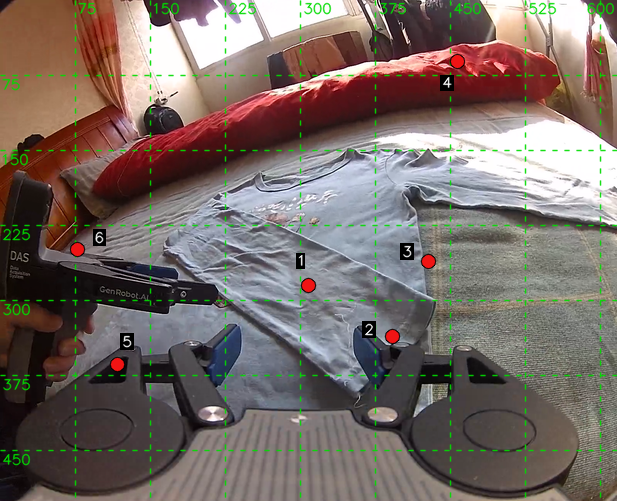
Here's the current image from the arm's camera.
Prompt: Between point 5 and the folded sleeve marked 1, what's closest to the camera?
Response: point 5

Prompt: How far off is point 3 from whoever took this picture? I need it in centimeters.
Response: 21.9

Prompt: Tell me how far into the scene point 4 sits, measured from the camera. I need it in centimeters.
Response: 56.9

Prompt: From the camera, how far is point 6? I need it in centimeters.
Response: 82.3

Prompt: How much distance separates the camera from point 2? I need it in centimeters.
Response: 17.9

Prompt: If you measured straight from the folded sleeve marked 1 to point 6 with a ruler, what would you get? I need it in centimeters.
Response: 99.9

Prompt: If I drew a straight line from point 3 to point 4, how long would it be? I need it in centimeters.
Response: 76.0

